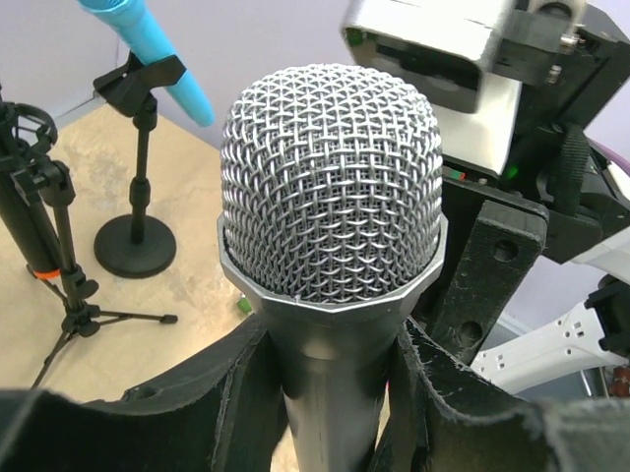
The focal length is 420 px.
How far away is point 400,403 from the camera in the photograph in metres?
0.09

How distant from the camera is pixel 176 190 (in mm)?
755

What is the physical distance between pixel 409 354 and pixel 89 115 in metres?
0.84

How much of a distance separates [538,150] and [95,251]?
610 mm

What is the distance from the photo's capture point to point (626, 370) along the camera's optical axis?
843 millimetres

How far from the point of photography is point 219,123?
83.5 centimetres

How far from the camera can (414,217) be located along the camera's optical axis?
77 millimetres

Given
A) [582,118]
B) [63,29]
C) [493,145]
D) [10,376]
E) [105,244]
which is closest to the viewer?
[493,145]

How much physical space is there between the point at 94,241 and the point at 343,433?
0.62 meters

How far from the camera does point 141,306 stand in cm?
61.9

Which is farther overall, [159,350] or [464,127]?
[159,350]

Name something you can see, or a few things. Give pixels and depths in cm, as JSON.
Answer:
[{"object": "round-based stand", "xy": [137, 240], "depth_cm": 64.5}, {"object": "tripod", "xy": [79, 317], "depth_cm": 51.7}]

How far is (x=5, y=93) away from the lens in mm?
661

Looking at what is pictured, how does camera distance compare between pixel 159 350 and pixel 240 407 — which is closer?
pixel 240 407

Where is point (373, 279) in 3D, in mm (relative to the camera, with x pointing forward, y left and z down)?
(78, -11, 8)

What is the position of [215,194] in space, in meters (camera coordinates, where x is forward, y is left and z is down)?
(0.779, 0.176, -0.075)

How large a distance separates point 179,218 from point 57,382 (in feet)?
0.95

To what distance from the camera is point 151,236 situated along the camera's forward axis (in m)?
0.67
